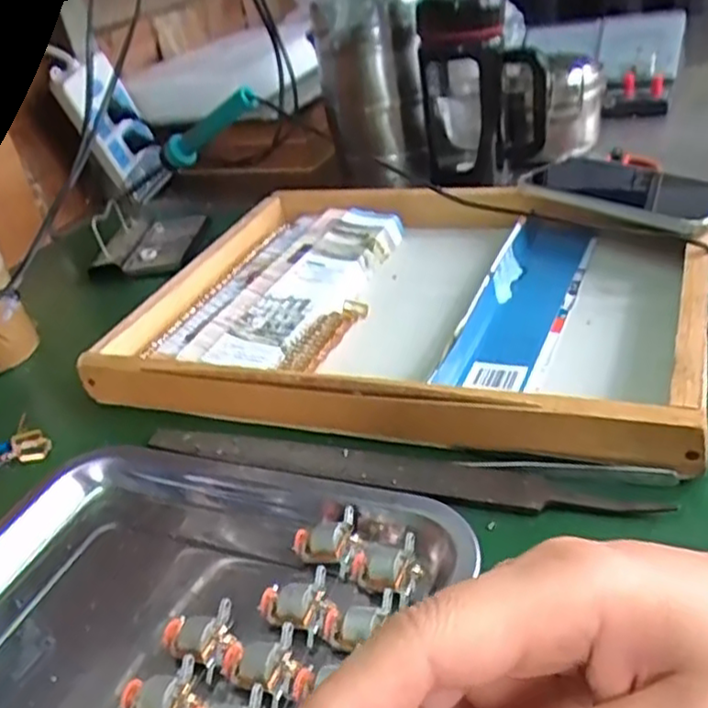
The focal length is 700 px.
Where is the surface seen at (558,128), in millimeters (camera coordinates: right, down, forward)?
(227, -251, 775)

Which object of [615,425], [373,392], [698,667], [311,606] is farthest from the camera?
[373,392]

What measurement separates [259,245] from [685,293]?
37.6 cm

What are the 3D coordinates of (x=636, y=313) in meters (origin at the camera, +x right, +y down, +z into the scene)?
(0.200, -0.029, 0.492)

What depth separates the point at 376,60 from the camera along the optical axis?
2.616ft

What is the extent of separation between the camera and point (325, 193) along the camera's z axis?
69.5cm

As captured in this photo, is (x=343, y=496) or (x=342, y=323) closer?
(x=343, y=496)

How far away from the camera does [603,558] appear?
152mm

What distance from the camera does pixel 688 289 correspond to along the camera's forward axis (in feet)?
1.401

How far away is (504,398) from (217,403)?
7.46 inches

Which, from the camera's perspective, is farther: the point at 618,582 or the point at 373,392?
the point at 373,392

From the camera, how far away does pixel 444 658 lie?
137 millimetres

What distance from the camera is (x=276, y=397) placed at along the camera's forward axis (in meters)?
0.430

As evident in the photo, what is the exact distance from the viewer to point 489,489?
36.1 centimetres

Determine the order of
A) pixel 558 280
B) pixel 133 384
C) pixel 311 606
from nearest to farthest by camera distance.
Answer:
pixel 311 606
pixel 133 384
pixel 558 280

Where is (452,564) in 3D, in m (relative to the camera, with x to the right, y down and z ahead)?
(0.045, 0.097, 0.319)

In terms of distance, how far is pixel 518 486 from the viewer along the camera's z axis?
357 mm

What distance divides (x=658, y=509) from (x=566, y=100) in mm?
563

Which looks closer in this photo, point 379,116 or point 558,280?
point 558,280

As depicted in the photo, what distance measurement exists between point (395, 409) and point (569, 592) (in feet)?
0.835

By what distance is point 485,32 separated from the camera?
728 mm

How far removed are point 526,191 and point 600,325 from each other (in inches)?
6.30

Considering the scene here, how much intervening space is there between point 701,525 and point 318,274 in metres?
0.339
